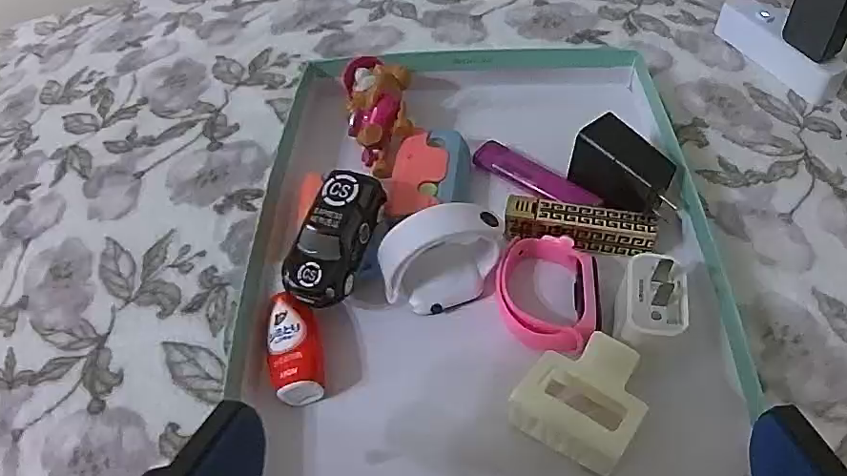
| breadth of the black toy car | 3.3cm. |
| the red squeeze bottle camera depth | 26.0cm. |
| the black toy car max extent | 6.8cm. |
